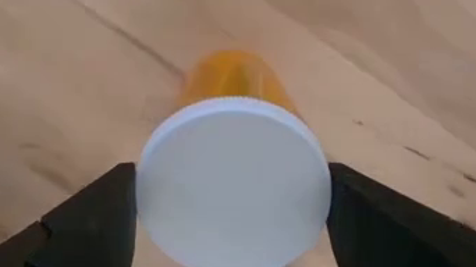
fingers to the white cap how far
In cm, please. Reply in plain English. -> The gap is 0.9cm.
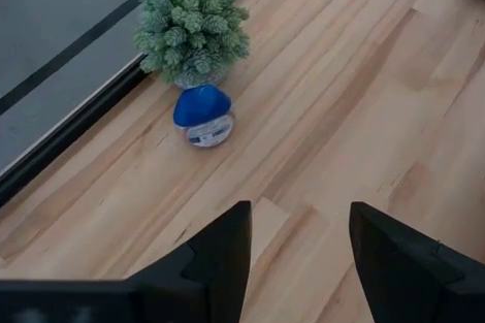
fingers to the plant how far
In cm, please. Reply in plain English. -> The gap is 34.2cm.
